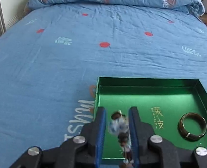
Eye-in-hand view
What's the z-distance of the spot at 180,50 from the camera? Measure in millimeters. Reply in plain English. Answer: In this image, the depth of the spot at 180,50 is roughly 582 mm.
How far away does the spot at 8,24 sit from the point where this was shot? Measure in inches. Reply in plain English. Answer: In camera coordinates, the spot at 8,24 has a depth of 45.2 in.
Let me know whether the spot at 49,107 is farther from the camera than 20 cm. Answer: Yes.
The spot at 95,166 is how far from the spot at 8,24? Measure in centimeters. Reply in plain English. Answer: As the crow flies, the spot at 8,24 to the spot at 95,166 is 152.9 cm.
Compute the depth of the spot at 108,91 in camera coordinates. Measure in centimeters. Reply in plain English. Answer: The camera is separated from the spot at 108,91 by 40.0 cm.
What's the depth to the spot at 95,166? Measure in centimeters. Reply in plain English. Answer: The spot at 95,166 lies at roughly 6.5 cm from the camera.
